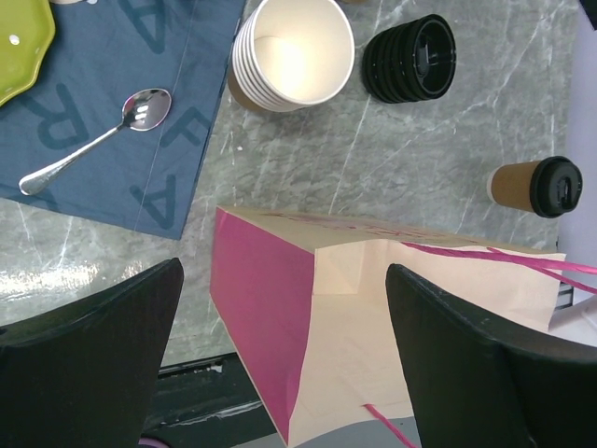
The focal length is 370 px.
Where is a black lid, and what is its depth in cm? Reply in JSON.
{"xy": [556, 182], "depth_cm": 49.5}
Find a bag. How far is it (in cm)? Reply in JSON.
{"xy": [299, 279], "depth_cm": 19.8}
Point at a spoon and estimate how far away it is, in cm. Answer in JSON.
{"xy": [145, 109], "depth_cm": 37.3}
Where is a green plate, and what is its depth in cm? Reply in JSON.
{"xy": [28, 28], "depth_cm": 33.0}
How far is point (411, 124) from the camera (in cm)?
51.7
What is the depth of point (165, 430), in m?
0.442
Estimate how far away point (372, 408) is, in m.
0.213
